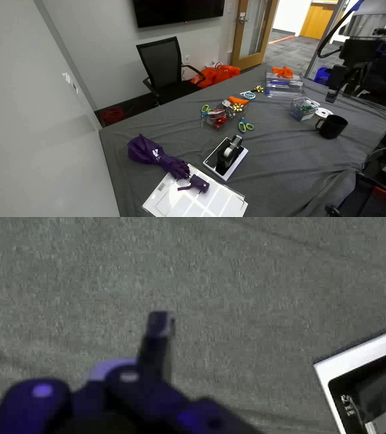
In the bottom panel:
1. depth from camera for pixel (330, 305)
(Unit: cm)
53.5 cm.
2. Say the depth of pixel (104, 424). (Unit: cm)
11.5 cm.
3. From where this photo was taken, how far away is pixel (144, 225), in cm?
49.6 cm.
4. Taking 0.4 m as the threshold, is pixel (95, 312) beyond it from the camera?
Yes.
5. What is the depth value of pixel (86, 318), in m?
0.520 m.
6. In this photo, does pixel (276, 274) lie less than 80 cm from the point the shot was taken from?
Yes.
